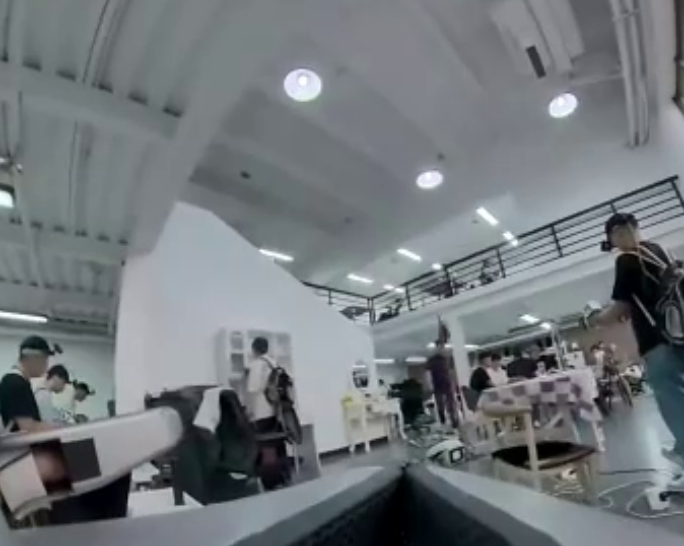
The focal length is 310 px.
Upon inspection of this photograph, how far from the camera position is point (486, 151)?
632.9 cm

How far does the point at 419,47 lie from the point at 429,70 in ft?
1.587

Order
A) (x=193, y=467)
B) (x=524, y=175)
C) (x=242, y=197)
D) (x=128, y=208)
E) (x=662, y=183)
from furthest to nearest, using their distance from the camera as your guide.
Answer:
(x=242, y=197)
(x=524, y=175)
(x=662, y=183)
(x=128, y=208)
(x=193, y=467)

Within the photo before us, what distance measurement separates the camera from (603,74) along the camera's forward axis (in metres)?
3.589

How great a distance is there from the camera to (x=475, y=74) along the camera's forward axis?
15.579 ft

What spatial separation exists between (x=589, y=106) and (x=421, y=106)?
3.403m

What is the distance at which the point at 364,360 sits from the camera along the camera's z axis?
5399 millimetres

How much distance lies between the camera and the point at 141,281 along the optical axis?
274.9 cm

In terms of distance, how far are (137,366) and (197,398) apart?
2.425ft

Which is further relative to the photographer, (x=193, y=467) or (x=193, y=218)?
(x=193, y=218)

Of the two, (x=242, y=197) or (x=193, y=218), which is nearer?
(x=193, y=218)

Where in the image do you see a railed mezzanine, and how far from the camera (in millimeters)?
(565, 228), 4994 millimeters

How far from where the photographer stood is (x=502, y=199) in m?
5.989

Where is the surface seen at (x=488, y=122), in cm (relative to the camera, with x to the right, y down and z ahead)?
(289.3, -323.8, 570.4)

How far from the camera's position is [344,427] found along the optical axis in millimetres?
4441

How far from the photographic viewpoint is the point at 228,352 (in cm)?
365.4

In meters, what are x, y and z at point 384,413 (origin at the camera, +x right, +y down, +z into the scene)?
(0.648, 2.301, 4.680)

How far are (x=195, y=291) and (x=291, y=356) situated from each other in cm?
153.0
